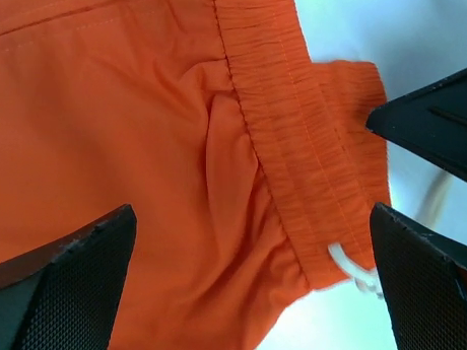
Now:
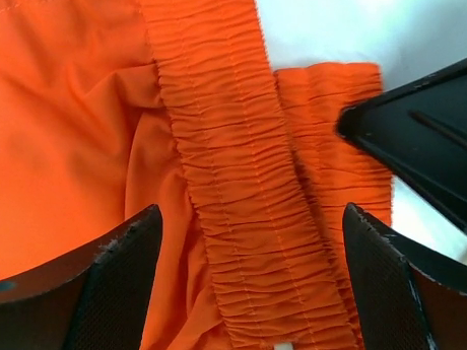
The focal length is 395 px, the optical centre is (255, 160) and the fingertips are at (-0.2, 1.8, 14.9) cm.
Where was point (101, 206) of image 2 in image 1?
[186, 162]
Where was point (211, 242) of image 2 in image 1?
[274, 185]
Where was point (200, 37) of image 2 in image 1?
[261, 40]
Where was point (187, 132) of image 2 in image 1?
[253, 107]
